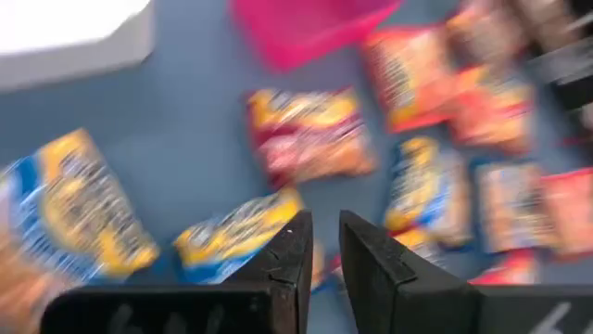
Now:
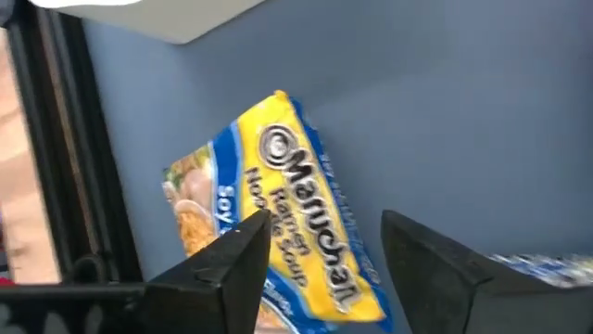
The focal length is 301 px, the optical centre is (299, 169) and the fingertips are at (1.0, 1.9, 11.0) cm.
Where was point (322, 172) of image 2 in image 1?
[113, 177]
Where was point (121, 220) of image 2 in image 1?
out of view
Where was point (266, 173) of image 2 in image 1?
[69, 179]
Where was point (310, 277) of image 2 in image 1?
[105, 246]
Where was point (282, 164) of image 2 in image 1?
[81, 174]
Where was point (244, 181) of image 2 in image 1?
[49, 182]
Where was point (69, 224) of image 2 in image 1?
out of view
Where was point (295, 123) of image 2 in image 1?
[90, 150]
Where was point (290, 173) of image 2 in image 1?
[88, 179]
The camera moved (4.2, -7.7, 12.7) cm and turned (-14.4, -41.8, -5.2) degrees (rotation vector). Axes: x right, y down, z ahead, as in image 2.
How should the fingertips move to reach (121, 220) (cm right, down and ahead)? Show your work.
Same point in image 1: out of view, so can't triangulate
Depth by eye ~ 23.4 cm
Right of the camera = (x - centre x) * depth / focal length = (121 - 299) * 23.4 / 301 = -13.8 cm
Down from the camera = (y - centre y) * depth / focal length = (220 - 169) * 23.4 / 301 = 4.0 cm
Offset = (right, down, depth) - fingertips = (-13.8, 4.0, 23.4) - (1.0, 1.9, 11.0) = (-14.8, 2.1, 12.4) cm
Between the fingers? no
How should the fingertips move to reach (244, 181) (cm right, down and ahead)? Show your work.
Same point in image 1: (49, 182)
Lens distortion: small
With the camera's turn undone = (49, 182) rotated by (14.4, 41.8, 5.2) degrees = (311, 99)
Shift in y = 99 - 181 = -82 px
Pixels from centre = 99 - 169 = -70 px
Depth = (focal length * move down - pixels from centre * move ahead) / shift = (301 * (-7.7) - (-70) * 12.7) / (-82) = (-2317.7 - (-889)) / (-82) = -1428.7 / (-82) = 17.4 cm
Right of the camera = (x - centre x) * depth / focal length = (244 - 299) * 17.4 / 301 = -3.2 cm
Down from the camera = (y - centre y) * depth / focal length = (181 - 169) * 17.4 / 301 = 0.7 cm
Offset = (right, down, depth) - fingertips = (-3.2, 0.7, 17.4) - (1.0, 1.9, 11.0) = (-4.2, -1.2, 6.4) cm
Between the fingers? no
